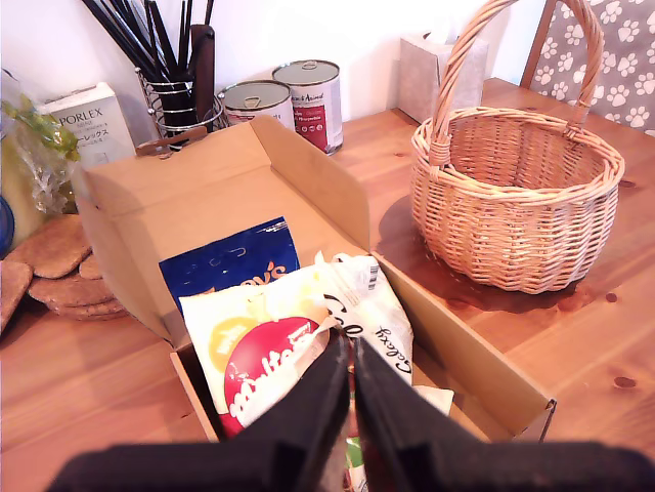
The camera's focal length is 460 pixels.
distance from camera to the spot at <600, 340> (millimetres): 420
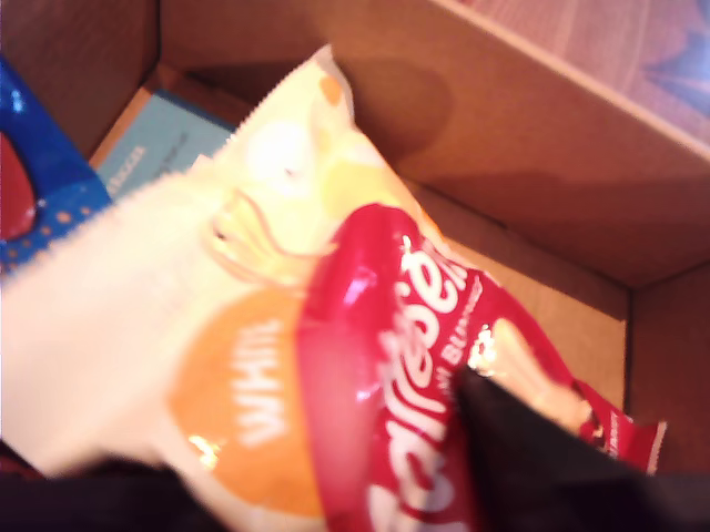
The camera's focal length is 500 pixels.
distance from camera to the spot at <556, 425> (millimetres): 96
